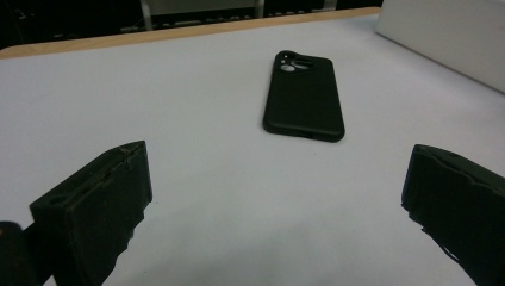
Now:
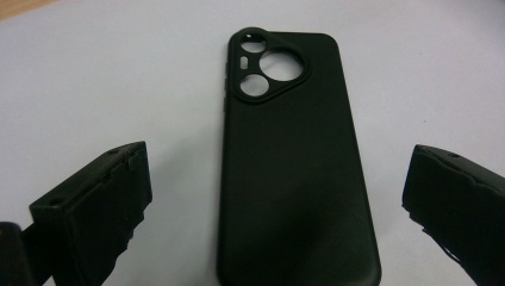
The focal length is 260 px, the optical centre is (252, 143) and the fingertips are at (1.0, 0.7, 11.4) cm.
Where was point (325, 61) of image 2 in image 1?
[325, 67]
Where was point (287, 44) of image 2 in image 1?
[306, 57]
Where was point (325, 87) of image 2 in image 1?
[323, 74]
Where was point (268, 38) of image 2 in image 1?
[296, 55]
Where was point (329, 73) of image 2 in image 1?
[326, 70]
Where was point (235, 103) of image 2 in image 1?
[276, 72]
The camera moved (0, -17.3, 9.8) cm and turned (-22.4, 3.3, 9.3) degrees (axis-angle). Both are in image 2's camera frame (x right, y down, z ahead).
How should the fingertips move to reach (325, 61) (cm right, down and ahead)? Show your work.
Match in image 1: (325, 67)
Lens distortion: small
Corrected for the turn = (325, 67) rotated by (22.4, -3.3, -9.3) degrees = (299, -76)
Shift in y = -76 − 61 = -137 px
Pixels from centre = -76 − 143 = -219 px
Depth = (focal length × move down − pixels from centre × move ahead) / shift = (260 × (-17.3) − (-219) × 9.8) / (-137) = (-4498 − (-2146.2)) / (-137) = -2351.8 / (-137) = 17.2 cm
Right of the camera = (x − centre x) × depth / focal length = (325 − 252) × 17.2 / 260 = 4.8 cm
Down from the camera = (y − centre y) × depth / focal length = (61 − 143) × 17.2 / 260 = -5.4 cm
From the fingertips = (right, down, depth) − fingertips = (4.8, -5.4, 17.2) − (1.0, 0.7, 11.4) = (3.8, -6.1, 5.8) cm
Between the fingers? no
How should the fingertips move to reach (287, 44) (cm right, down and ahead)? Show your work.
Match in image 1: (306, 57)
Lens distortion: small
Corrected for the turn = (306, 57) rotated by (22.4, -3.3, -9.3) degrees = (274, -88)
Shift in y = -88 − 44 = -132 px
Pixels from centre = -88 − 143 = -231 px
Depth = (focal length × move down − pixels from centre × move ahead) / shift = (260 × (-17.3) − (-231) × 9.8) / (-132) = (-4498 − (-2263.8)) / (-132) = -2234.2 / (-132) = 16.9 cm
Right of the camera = (x − centre x) × depth / focal length = (287 − 252) × 16.9 / 260 = 2.3 cm
Down from the camera = (y − centre y) × depth / focal length = (44 − 143) × 16.9 / 260 = -6.4 cm
From the fingertips = (right, down, depth) − fingertips = (2.3, -6.4, 16.9) − (1.0, 0.7, 11.4) = (1.3, -7.1, 5.5) cm
Between the fingers? no
